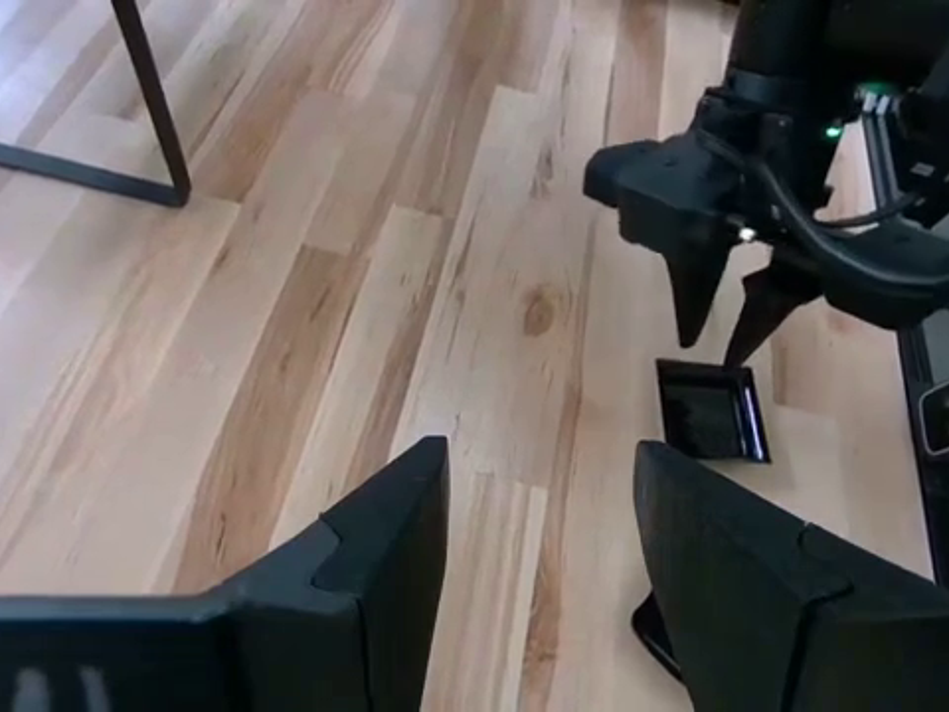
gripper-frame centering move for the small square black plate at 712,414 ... right 12.0cm, then down 10.5cm
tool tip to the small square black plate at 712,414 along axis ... 25.4cm
